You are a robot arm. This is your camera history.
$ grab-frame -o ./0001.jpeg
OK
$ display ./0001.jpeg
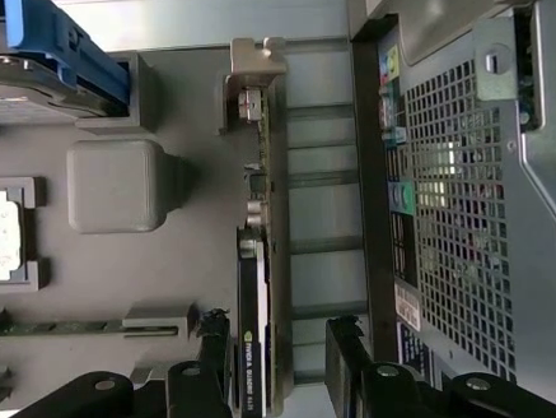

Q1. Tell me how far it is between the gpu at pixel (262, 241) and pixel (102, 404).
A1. The direct distance between the gpu at pixel (262, 241) and pixel (102, 404) works out to 134 mm.

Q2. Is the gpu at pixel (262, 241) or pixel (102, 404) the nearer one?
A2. Between the gpu at pixel (262, 241) and pixel (102, 404), the one closer to the camera is pixel (102, 404).

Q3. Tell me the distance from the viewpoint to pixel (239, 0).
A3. The distance between the lens and pixel (239, 0) is 291 mm.

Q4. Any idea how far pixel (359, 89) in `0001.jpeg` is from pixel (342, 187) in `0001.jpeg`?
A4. Straight-line distance, pixel (359, 89) in `0001.jpeg` to pixel (342, 187) in `0001.jpeg`: 59 mm.

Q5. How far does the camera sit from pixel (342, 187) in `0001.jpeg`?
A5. Measured from the camera, pixel (342, 187) in `0001.jpeg` is 304 mm away.

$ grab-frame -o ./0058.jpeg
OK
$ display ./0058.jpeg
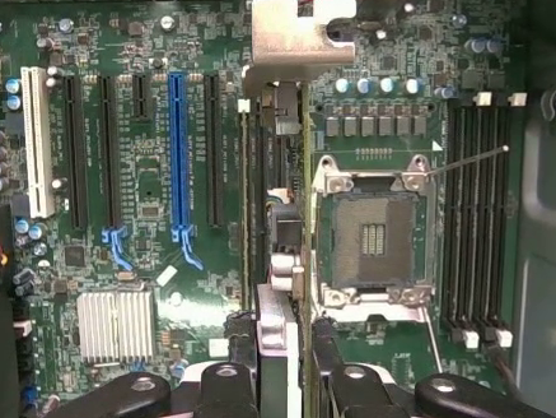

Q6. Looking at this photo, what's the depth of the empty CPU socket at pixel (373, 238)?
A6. The distance from the camera to the empty CPU socket at pixel (373, 238) is 310 mm.

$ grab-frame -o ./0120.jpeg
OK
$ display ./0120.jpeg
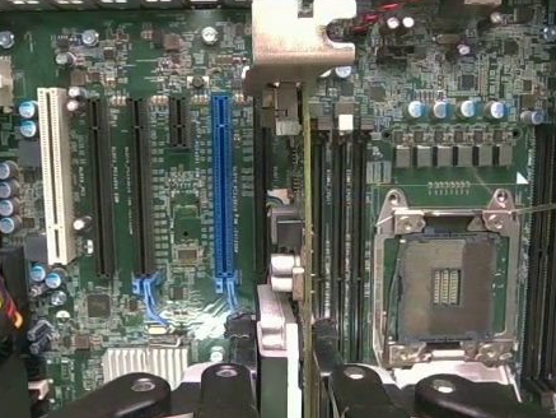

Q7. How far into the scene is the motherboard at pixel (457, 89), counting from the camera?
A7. Along the camera's viewing axis, the motherboard at pixel (457, 89) is 253 mm out.

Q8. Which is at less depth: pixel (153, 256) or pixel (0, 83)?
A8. Of the two, pixel (153, 256) and pixel (0, 83), the one nearest the camera is pixel (0, 83).

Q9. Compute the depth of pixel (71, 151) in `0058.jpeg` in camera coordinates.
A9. Pixel (71, 151) in `0058.jpeg` is at a depth of 288 mm.

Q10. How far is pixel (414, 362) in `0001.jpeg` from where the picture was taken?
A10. From the lens, pixel (414, 362) in `0001.jpeg` is about 297 mm away.

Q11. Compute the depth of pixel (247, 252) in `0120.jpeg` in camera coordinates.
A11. The estimated depth of pixel (247, 252) in `0120.jpeg` from the camera is 258 mm.

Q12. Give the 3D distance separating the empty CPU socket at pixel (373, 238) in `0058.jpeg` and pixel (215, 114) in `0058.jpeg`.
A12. The actual distance between the empty CPU socket at pixel (373, 238) in `0058.jpeg` and pixel (215, 114) in `0058.jpeg` is close to 121 mm.

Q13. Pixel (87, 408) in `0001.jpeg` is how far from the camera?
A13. The picture puts pixel (87, 408) in `0001.jpeg` at a depth of 91 mm.

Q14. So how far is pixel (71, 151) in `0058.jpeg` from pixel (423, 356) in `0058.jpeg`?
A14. Measured in 3D, the distance from pixel (71, 151) in `0058.jpeg` to pixel (423, 356) in `0058.jpeg` is 251 mm.

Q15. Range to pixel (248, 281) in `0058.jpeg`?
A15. Relative to the camera, pixel (248, 281) in `0058.jpeg` sits at a depth of 306 mm.

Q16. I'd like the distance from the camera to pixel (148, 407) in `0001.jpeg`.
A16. The z-distance from the camera to pixel (148, 407) in `0001.jpeg` is 100 mm.

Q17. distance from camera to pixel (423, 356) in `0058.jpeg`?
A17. Pixel (423, 356) in `0058.jpeg` lies at roughly 327 mm from the camera.

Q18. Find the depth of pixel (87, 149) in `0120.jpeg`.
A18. The picture puts pixel (87, 149) in `0120.jpeg` at a depth of 244 mm.

